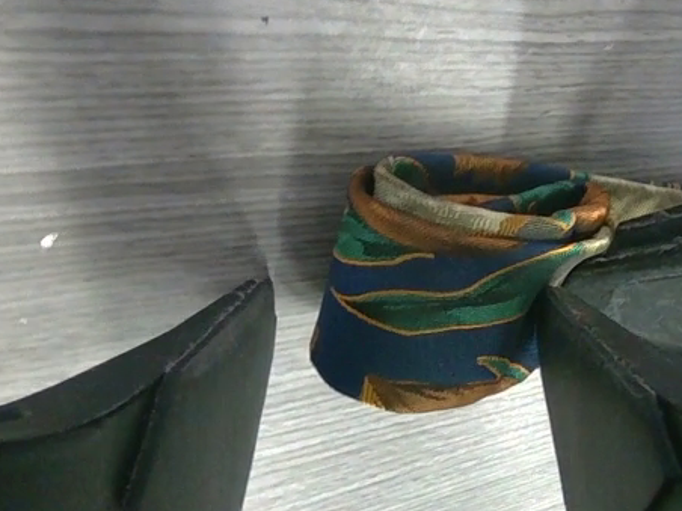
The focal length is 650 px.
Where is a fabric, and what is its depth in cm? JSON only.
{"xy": [468, 231], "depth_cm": 12.5}
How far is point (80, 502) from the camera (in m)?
0.06
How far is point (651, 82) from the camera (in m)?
0.17
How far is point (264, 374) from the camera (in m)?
0.14
